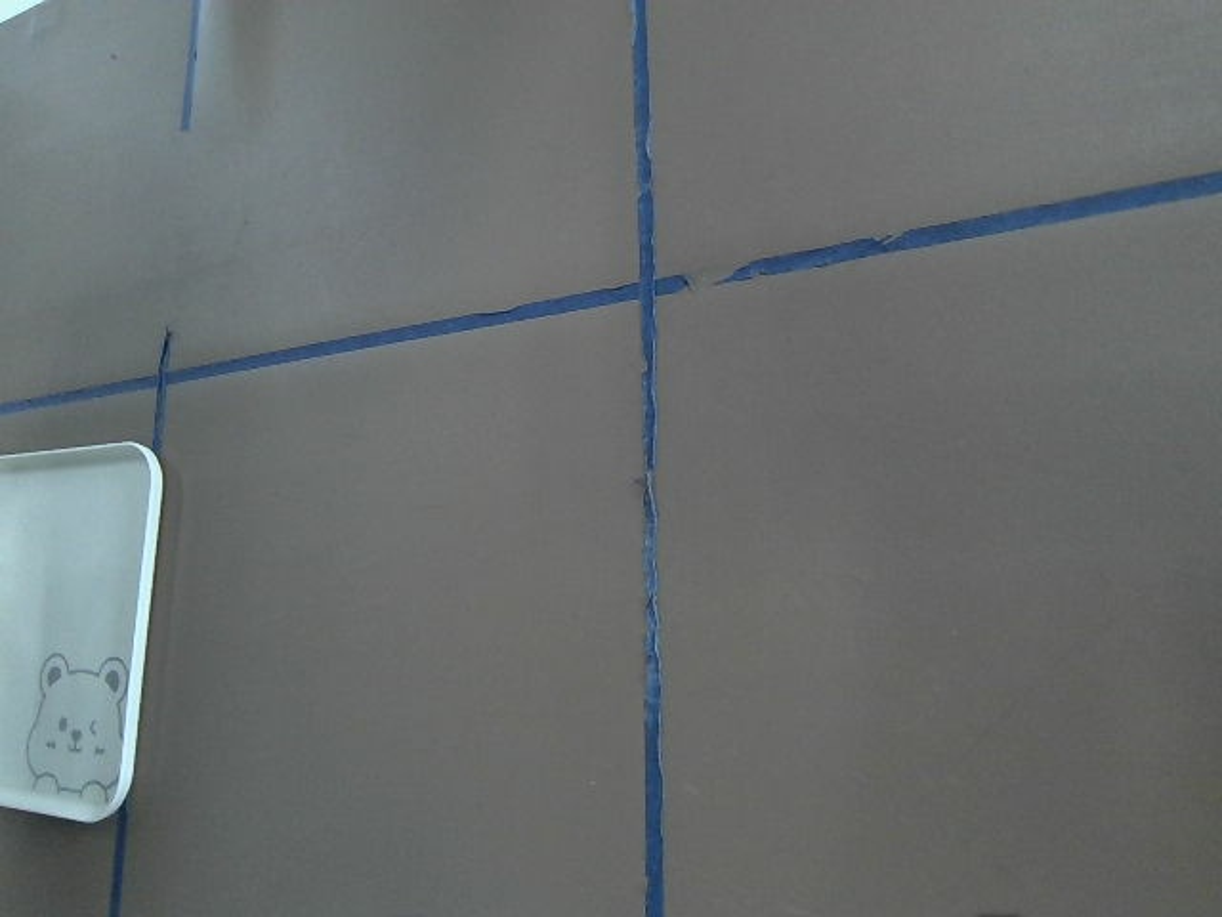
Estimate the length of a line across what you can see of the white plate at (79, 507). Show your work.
Real size ≈ 27.1 cm
Edges: (81, 449), (81, 820)
Apparent size = 820 - 449 = 371 px
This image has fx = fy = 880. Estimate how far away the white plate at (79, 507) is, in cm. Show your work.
Distance from the camera = focal length · real size / apparent size = 880 · 27.1 / 371 = 64.3 cm
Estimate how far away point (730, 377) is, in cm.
46.4
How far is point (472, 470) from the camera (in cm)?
52.7
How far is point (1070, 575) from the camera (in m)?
0.380
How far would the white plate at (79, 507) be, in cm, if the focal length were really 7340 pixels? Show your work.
Distance from the camera = focal length · real size / apparent size = 7340 · 27.1 / 371 = 536.2 cm
